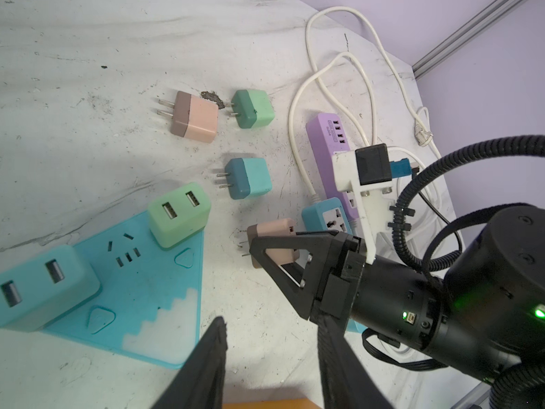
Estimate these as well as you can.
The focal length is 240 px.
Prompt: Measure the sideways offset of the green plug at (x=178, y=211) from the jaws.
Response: Left by 69 mm

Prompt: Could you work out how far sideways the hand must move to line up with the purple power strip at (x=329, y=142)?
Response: Right by 81 mm

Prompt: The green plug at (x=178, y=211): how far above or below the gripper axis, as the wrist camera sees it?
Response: Up by 3 mm

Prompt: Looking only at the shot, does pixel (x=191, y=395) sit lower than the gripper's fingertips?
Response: Yes

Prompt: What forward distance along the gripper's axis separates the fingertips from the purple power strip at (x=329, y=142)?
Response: Around 289 mm

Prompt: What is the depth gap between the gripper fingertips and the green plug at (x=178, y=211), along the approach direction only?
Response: Around 86 mm

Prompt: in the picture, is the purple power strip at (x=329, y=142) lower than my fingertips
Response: No

